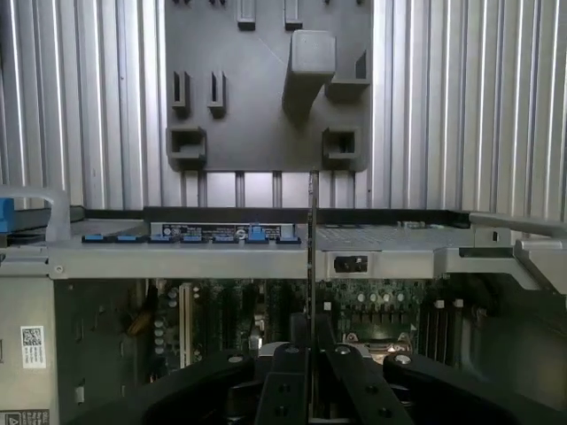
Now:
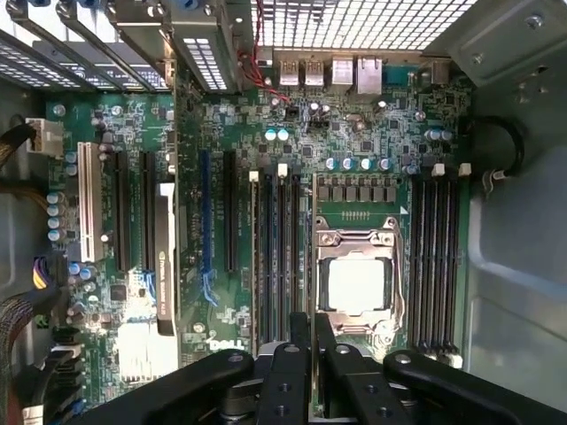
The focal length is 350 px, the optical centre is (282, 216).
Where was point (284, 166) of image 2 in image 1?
[329, 303]
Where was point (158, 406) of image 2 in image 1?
on the gripper
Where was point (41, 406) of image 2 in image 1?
out of view
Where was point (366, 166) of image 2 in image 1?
[386, 299]
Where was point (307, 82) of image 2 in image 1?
hidden
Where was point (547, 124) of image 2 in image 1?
[513, 298]
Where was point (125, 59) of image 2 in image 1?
hidden
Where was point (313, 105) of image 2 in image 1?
hidden
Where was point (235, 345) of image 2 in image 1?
hidden
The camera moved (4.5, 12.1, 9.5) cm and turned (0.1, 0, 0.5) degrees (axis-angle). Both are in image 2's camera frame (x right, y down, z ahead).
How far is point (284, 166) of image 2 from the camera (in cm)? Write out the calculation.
Match in image 1: (329, 303)
Lens distortion: small
Without the rotation = (329, 303) rotated by (-0.1, 0, -0.5) degrees = (330, 303)
Disparity in y = 303 − 166 = 137 px
Pixels from centre = 303 − 216 = 87 px
Depth = (focal length × move down − pixels from centre × move ahead) ÷ disparity = (350 × 12.1 − 87 × 9.5) ÷ 137 = (4235 − 826.5) ÷ 137 = 3408.5 ÷ 137 = 24.9 cm
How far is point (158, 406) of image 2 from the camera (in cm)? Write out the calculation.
Match in image 1: it moves with the camera, so can't triangulate
Depth ≈ 7.7 cm
